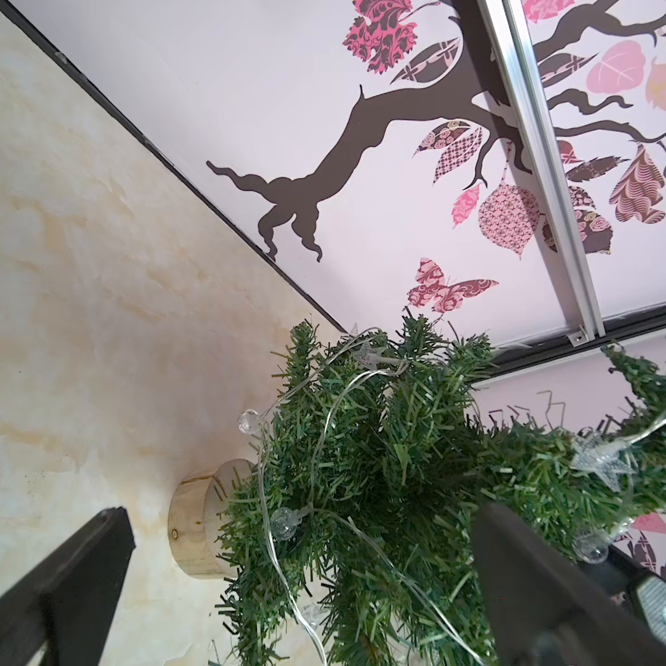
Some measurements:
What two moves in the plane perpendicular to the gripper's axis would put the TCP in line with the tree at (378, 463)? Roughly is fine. Right 0.05 meters, down 0.10 meters.
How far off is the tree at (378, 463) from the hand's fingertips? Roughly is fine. 0.16 meters.
